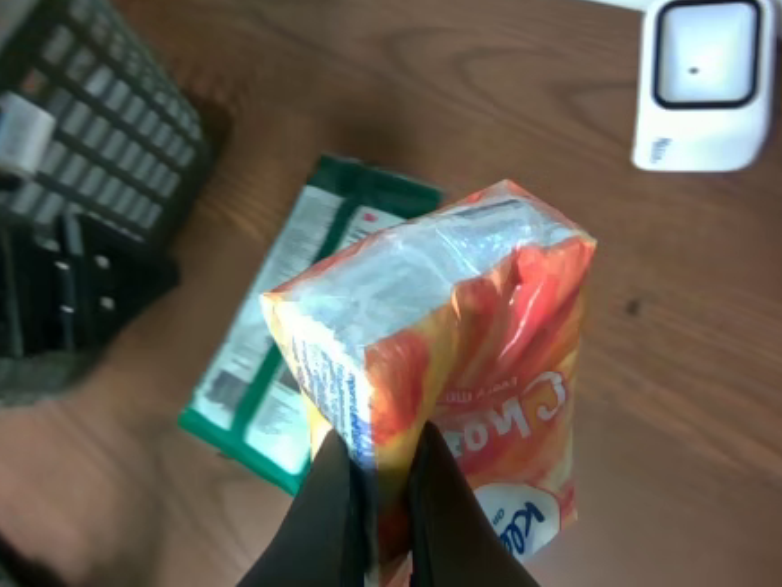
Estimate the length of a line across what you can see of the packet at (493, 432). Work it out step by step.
Real size ≈ 7.1 cm
Edges: (405, 222), (541, 547)
Size in the image = √((541 − 405)² + (547 − 222)²) = 352 px
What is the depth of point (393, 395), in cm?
8.0
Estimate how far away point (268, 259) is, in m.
0.581
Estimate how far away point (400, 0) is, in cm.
63.9
